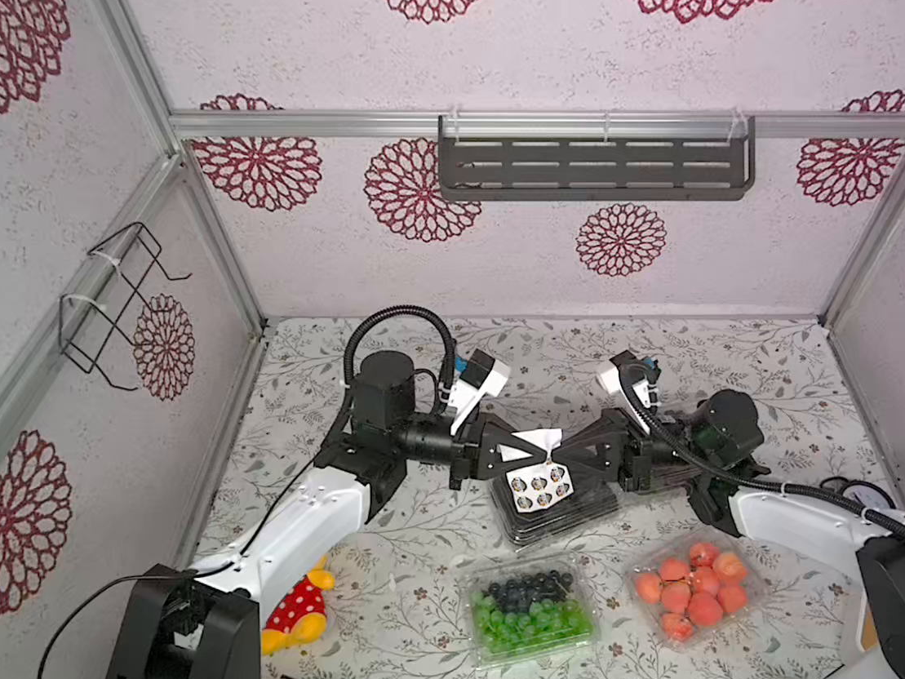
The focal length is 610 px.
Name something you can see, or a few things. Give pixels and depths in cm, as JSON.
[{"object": "green grape blueberry clamshell box", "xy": [525, 611], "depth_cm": 82.4}]
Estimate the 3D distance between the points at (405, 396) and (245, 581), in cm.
24.6
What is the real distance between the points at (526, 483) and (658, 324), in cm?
63.5
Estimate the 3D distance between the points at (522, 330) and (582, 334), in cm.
12.0
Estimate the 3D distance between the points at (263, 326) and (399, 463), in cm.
75.5
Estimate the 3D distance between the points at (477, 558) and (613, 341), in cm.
51.4
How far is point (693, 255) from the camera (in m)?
1.171
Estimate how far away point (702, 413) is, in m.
0.657
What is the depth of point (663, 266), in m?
1.195
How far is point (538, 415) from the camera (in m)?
1.091
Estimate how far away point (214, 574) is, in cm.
46.1
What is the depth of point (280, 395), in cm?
111.7
